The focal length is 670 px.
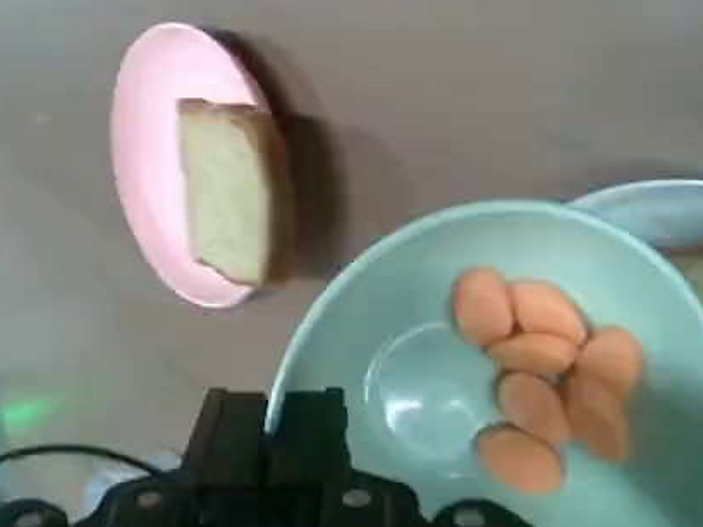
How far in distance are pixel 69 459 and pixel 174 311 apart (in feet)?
1.401

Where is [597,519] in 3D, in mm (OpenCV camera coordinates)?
(61, 64, 174)

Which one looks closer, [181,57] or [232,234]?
[232,234]

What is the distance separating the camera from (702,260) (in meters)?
0.230

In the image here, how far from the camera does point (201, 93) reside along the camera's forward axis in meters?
0.454

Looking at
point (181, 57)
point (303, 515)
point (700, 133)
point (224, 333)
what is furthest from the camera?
point (224, 333)

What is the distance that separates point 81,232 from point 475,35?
0.504 metres

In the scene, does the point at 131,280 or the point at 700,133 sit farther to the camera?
the point at 131,280

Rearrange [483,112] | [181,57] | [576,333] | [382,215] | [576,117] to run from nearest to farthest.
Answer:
[576,333] < [576,117] < [483,112] < [382,215] < [181,57]

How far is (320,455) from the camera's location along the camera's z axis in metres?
0.121

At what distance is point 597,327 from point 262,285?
23.2cm

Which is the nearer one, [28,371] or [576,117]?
[576,117]

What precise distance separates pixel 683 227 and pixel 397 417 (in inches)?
5.64

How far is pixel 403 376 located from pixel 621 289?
0.200ft

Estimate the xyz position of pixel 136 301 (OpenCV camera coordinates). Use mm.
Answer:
(-202, 35, 618)

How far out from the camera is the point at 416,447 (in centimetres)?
19.0

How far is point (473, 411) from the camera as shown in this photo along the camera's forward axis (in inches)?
7.62

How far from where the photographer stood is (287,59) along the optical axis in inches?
15.62

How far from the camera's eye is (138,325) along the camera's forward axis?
2.068ft

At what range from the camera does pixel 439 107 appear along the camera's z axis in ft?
1.081

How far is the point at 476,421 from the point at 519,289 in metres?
0.043

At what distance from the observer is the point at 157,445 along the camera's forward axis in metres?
0.661

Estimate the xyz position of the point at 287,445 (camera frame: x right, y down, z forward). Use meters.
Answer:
(-0.012, 0.033, 0.125)
